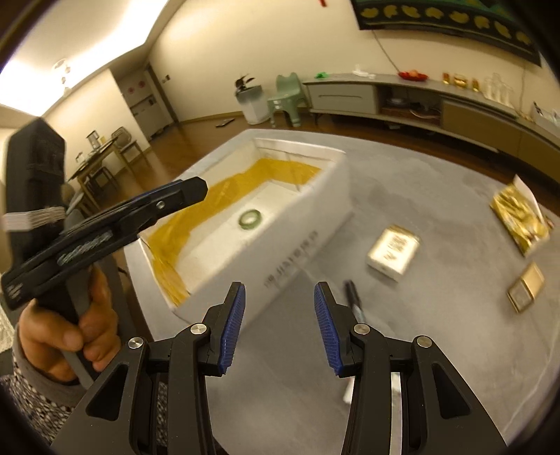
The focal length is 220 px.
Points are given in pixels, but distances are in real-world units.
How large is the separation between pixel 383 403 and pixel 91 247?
13.3 centimetres

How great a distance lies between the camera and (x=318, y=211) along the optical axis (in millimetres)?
286

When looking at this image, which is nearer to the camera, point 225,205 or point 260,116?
point 225,205

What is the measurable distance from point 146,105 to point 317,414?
627.5 cm

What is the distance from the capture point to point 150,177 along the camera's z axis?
8.059 ft

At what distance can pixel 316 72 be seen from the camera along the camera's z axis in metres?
1.618

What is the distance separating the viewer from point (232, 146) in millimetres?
788

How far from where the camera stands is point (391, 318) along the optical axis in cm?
22.9

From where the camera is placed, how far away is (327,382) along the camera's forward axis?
0.203 meters

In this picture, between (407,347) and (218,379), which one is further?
(218,379)

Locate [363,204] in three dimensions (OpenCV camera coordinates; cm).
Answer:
(15.9, -5.1, 37.3)

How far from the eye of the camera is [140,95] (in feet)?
12.853

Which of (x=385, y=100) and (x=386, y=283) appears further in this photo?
(x=385, y=100)

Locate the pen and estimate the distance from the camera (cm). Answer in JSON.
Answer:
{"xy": [354, 300], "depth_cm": 25.1}

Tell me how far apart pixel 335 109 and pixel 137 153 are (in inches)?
159.90

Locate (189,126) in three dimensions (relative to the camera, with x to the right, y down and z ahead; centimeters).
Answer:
(-185.4, -223.5, 389.9)

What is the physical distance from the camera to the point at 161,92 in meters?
4.019

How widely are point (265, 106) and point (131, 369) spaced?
2664 millimetres
